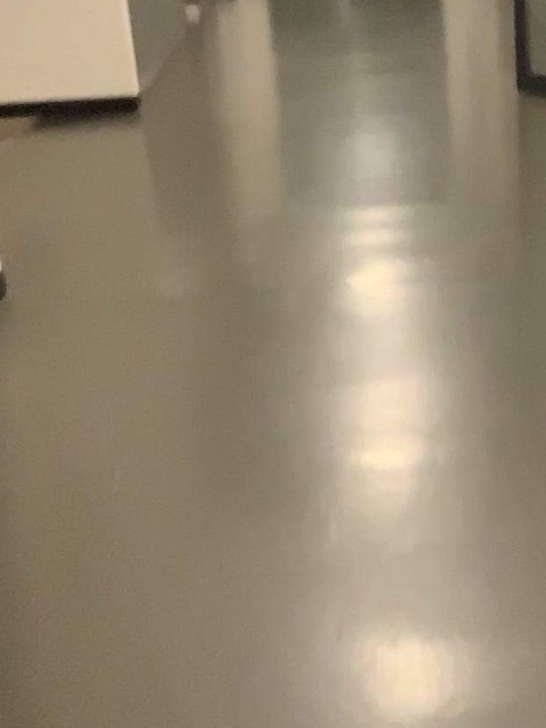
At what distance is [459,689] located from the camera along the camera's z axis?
8.29ft

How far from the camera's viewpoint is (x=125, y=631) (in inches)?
112

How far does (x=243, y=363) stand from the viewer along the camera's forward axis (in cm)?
412

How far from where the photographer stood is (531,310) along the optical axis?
14.0 ft

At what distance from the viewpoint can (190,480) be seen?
3.44 m

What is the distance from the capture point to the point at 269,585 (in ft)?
9.64

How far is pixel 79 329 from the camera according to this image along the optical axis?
451cm

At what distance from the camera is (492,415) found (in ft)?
11.8

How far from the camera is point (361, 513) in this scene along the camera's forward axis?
3192 mm
